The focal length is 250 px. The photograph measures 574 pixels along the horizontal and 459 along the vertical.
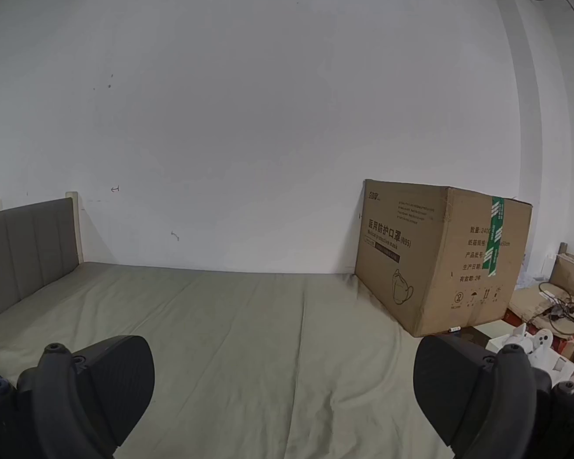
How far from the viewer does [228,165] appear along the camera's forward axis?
1.098m

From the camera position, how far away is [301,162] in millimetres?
1141

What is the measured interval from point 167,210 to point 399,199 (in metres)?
1.024

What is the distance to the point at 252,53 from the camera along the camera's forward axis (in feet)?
3.250

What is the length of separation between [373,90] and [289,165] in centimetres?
59.7

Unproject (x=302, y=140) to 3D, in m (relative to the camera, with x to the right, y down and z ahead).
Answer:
(0.076, -0.419, 1.117)

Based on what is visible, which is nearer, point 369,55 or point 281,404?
point 281,404

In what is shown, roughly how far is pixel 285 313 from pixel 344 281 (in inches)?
16.97

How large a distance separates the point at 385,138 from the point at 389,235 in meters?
0.536

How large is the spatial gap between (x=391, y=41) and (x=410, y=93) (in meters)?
0.315

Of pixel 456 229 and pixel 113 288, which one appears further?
pixel 113 288

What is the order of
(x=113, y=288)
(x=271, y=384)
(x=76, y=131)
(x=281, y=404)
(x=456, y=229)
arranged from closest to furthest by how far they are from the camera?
(x=281, y=404)
(x=271, y=384)
(x=456, y=229)
(x=113, y=288)
(x=76, y=131)

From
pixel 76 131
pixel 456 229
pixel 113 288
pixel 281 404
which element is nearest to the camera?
pixel 281 404

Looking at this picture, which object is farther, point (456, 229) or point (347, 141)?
point (347, 141)

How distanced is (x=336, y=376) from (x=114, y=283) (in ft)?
3.092

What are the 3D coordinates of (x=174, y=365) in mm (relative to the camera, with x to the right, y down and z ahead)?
(-278, 340, 519)

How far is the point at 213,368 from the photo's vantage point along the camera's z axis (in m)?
0.536

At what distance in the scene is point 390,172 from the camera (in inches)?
47.23

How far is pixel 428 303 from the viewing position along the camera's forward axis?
0.686 meters

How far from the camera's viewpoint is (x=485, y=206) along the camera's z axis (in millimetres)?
635

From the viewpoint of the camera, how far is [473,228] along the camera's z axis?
645 millimetres

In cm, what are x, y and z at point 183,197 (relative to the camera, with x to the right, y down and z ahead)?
(-48.8, -15.0, 110.0)

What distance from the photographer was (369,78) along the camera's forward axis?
1.073 metres
